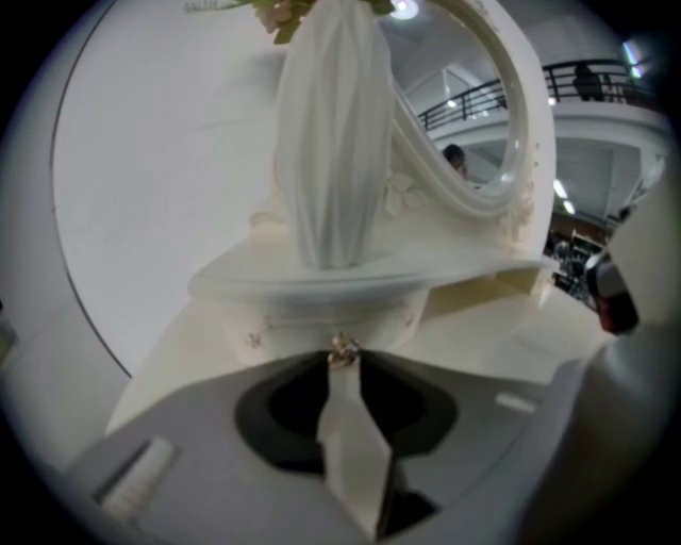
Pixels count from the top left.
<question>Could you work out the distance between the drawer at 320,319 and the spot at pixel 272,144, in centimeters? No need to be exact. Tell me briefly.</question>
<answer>I'd say 22cm.</answer>
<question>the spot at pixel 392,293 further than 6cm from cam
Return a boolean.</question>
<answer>True</answer>
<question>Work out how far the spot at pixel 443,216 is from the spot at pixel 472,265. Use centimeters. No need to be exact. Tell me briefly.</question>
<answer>Approximately 13cm.</answer>
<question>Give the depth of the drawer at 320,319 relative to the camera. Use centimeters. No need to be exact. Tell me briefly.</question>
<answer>It's about 10cm away.</answer>
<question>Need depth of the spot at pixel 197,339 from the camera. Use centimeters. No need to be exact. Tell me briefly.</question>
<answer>Somewhere near 14cm.</answer>
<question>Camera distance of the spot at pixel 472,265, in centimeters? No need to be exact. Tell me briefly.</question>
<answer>Roughly 13cm from the viewpoint.</answer>
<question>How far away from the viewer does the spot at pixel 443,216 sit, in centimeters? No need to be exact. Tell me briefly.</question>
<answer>The spot at pixel 443,216 sits about 23cm away.</answer>
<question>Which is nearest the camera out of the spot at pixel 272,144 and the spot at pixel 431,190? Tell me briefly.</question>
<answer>The spot at pixel 272,144 is closer to the camera.</answer>
